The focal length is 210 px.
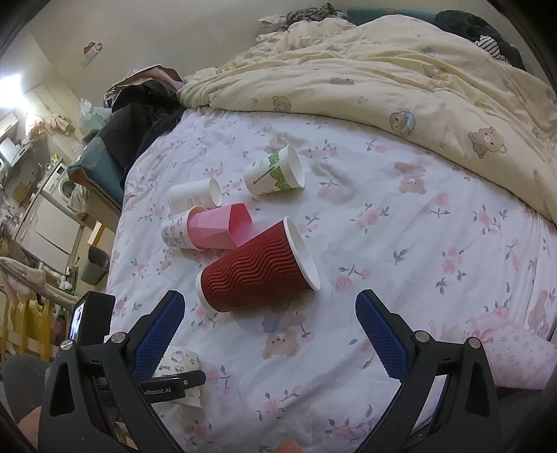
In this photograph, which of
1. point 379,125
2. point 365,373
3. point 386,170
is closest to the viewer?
point 365,373

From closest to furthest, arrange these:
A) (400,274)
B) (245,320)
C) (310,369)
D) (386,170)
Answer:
(310,369), (400,274), (245,320), (386,170)

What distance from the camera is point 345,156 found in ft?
1.07

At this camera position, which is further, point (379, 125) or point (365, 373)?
point (379, 125)

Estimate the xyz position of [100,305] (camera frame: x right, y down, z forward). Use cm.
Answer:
(-14.6, 6.3, 13.4)

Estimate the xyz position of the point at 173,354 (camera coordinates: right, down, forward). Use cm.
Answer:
(-11.4, 14.3, 20.4)

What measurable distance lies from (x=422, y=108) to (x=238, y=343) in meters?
0.45

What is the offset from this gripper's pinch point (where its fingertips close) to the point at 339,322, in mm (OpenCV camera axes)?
(75, 62, 82)

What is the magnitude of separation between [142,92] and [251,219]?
1.11 meters

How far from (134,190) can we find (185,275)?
0.39m

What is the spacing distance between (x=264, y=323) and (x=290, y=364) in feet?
0.20

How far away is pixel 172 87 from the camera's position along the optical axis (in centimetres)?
94.4

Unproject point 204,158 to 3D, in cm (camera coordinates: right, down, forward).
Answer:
(-16.4, -18.7, 50.1)

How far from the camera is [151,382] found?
0.12 meters

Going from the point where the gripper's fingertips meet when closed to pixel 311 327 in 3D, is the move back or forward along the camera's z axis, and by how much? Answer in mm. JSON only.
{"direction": "forward", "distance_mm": 90}

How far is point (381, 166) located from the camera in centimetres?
29.1

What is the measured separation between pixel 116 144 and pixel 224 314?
0.72m

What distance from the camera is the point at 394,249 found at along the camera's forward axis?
0.741ft

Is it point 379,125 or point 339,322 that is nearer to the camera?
point 339,322

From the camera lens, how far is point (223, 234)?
279mm

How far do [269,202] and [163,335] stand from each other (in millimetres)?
286

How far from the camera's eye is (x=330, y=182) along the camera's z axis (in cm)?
32.1

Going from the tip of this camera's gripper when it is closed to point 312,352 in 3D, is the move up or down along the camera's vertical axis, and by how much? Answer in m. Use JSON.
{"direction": "down", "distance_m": 0.092}

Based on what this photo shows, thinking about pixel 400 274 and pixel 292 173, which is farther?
pixel 292 173

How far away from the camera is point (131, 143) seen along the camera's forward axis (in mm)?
688

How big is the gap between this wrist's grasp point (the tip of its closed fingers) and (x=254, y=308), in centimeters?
14.5

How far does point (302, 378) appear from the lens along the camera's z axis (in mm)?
183
